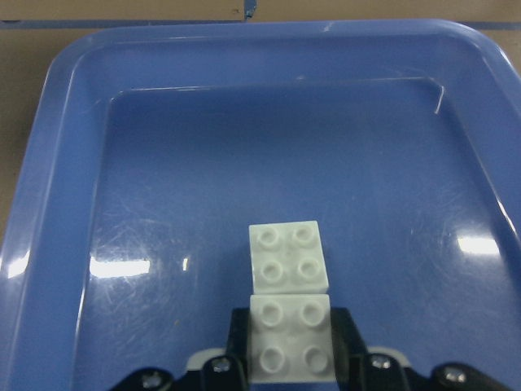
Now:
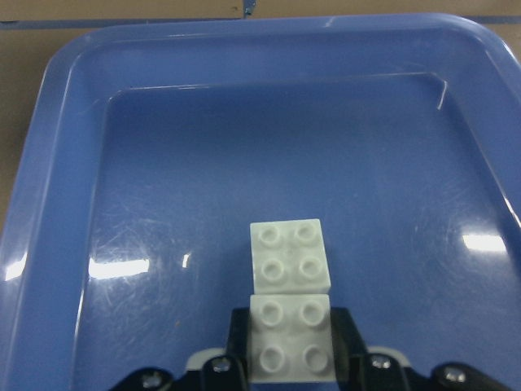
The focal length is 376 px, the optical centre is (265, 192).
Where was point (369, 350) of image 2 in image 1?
on the gripper
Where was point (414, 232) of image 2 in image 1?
[410, 235]
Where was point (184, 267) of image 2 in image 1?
[183, 267]
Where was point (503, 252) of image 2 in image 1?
[496, 255]
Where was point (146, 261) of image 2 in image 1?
[147, 260]
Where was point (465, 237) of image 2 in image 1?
[459, 240]
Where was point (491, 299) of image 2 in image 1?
[484, 301]
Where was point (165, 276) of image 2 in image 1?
[165, 276]
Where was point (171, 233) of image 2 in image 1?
[171, 233]
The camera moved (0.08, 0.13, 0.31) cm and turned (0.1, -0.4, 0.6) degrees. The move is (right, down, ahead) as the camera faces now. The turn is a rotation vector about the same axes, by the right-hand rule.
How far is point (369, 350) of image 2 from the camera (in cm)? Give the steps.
Same point in image 1: it moves with the camera, so can't triangulate
Estimated depth ≈ 12.1 cm
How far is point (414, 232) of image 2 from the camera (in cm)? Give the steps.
Same point in image 1: (410, 235)
Lens distortion: small
Without the rotation = (410, 235) rotated by (-0.1, 0.4, -0.6) degrees = (414, 234)
Shift in y = 234 - 232 = 2 px, too small to triangulate
Estimated depth ≈ 19.1 cm
